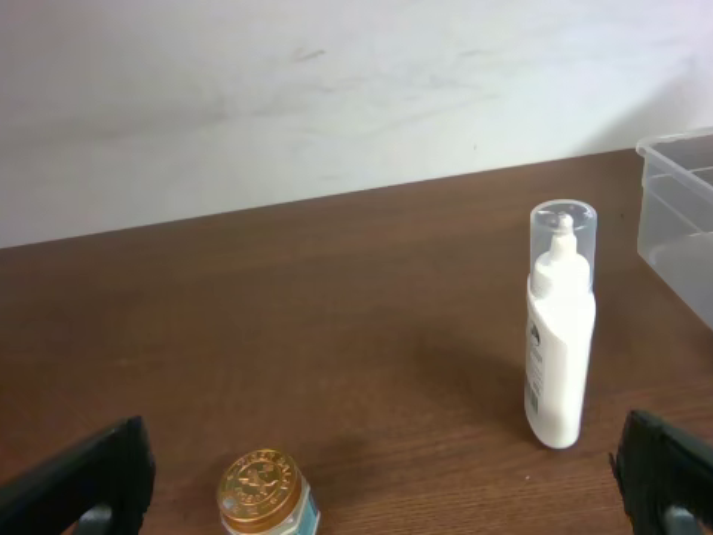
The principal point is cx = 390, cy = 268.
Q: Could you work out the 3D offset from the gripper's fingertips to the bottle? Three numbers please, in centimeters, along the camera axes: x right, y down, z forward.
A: 8.1, -0.2, 13.0
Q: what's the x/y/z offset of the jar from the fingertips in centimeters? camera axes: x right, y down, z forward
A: -5.6, 6.9, 12.4
